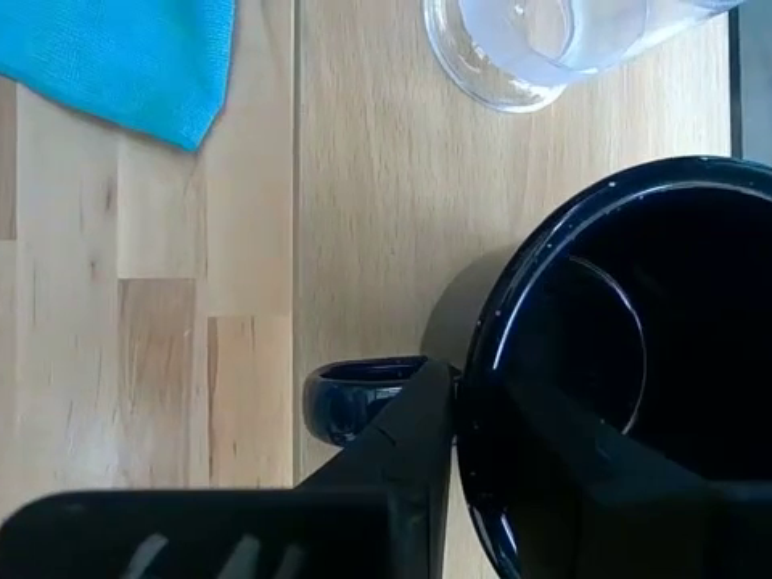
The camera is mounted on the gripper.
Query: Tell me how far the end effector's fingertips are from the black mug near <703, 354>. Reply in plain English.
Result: The black mug near <703, 354> is 7.4 cm away.
